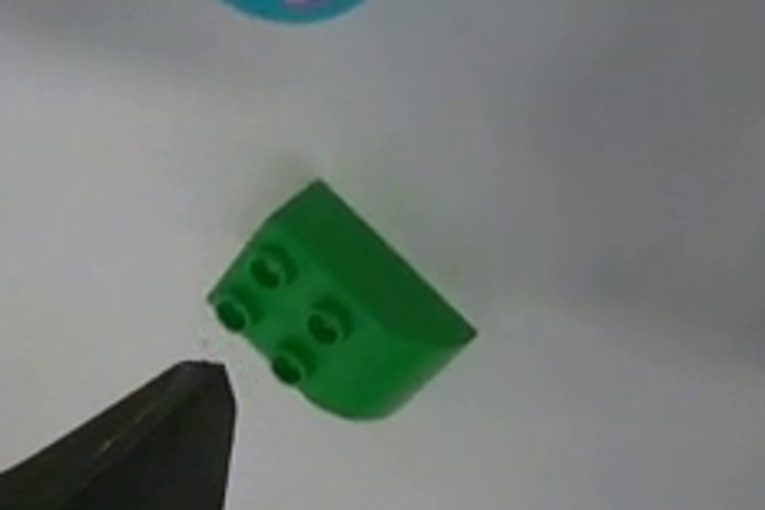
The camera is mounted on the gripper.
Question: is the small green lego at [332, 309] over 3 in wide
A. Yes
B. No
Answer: B.

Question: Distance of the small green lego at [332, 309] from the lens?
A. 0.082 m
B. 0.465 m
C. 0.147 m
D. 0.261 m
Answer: D.

